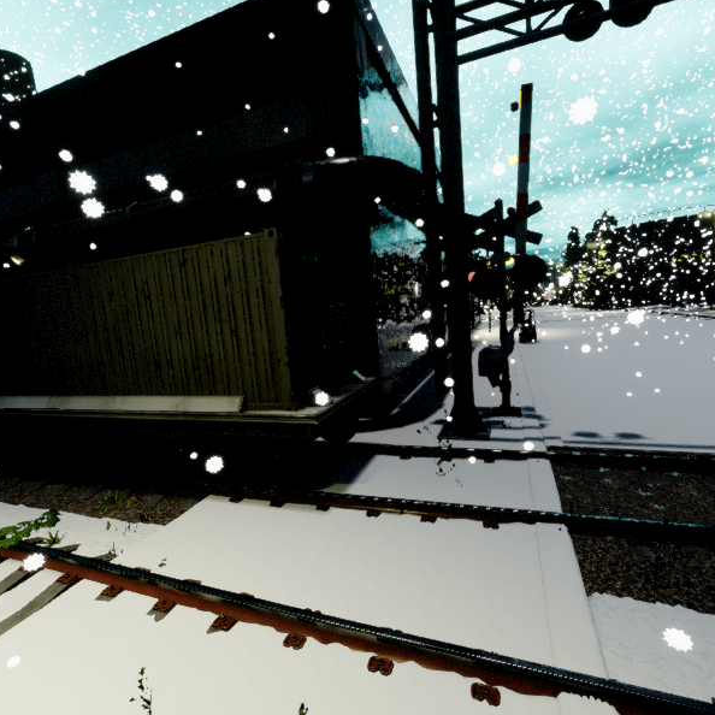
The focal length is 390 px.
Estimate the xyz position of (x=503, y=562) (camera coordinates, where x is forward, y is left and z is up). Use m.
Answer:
(4.19, -1.59, -2.24)

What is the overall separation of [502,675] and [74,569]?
15.9 feet

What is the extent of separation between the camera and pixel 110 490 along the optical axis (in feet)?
23.5

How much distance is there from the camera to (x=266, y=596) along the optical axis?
3990mm

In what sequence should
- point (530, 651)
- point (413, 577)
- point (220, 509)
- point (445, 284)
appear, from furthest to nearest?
point (445, 284) > point (220, 509) > point (413, 577) > point (530, 651)

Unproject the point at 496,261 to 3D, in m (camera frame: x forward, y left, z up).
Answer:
(9.16, -3.30, 2.28)

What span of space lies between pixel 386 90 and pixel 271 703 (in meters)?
14.9

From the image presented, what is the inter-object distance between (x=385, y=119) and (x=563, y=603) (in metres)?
13.2

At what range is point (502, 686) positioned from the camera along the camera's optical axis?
2.85m

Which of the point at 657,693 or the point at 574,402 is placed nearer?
the point at 657,693

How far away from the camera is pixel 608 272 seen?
185ft

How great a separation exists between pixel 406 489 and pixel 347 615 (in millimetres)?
2634

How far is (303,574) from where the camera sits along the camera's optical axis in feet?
14.0

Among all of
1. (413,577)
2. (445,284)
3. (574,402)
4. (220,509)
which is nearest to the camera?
(413,577)

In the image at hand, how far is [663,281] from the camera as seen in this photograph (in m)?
55.3

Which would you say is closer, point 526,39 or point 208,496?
point 208,496

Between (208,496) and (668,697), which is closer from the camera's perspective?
(668,697)

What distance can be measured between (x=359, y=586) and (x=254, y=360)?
3.41 meters

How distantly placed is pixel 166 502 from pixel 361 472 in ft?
11.0

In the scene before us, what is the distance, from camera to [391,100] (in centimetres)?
1307

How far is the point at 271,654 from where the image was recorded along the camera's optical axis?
3.30m

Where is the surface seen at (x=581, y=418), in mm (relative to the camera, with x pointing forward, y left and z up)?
(9639, -5618, -1526)

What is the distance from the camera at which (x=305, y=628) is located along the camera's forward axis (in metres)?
3.48
